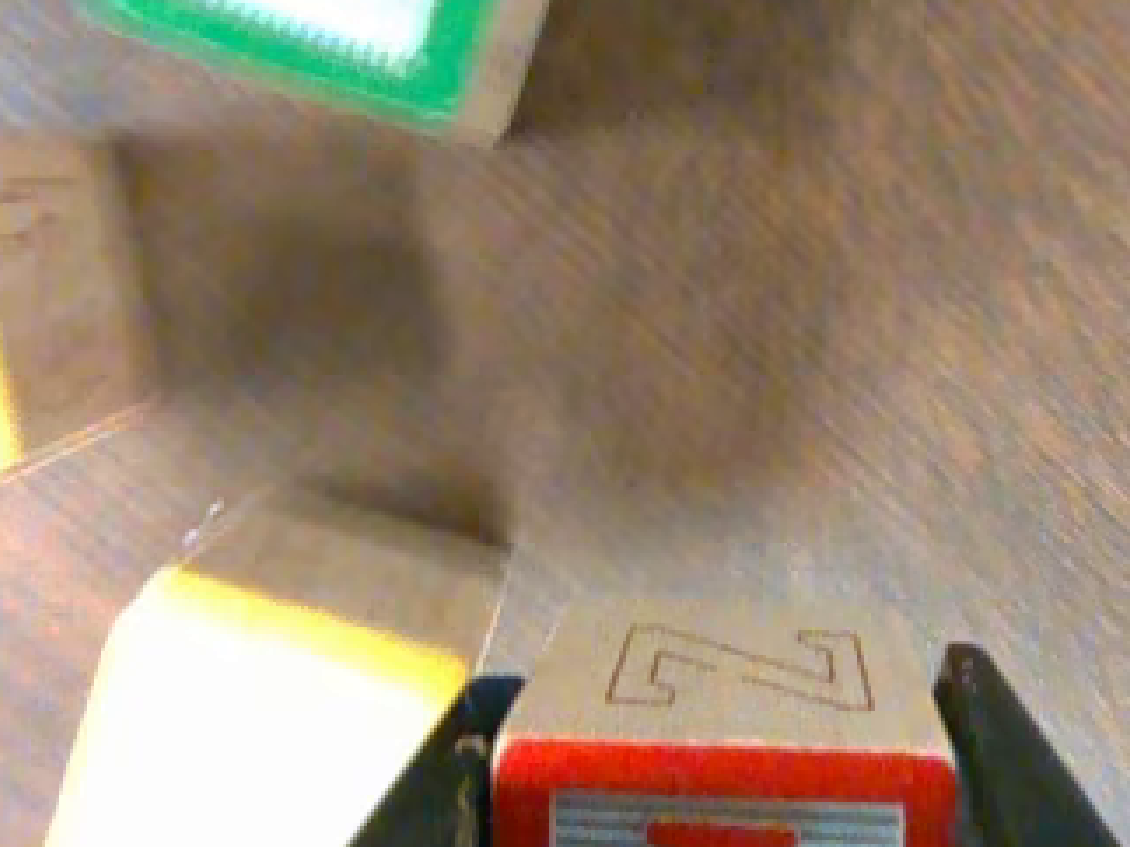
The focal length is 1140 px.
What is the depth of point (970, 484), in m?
0.13
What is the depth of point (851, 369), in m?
0.13
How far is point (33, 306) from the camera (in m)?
0.10
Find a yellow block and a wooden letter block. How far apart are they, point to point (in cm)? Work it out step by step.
Yellow block: at (295, 645), depth ≈ 10.0 cm
Wooden letter block: at (722, 754), depth ≈ 7.5 cm
Offset across the image ≈ 3.7 cm
Depth offset = 10.0 − 7.5 = 2.5 cm
Distance = √(offset across the image² + depth offset²) = √(3.7² + 2.5²) = 4.5 cm
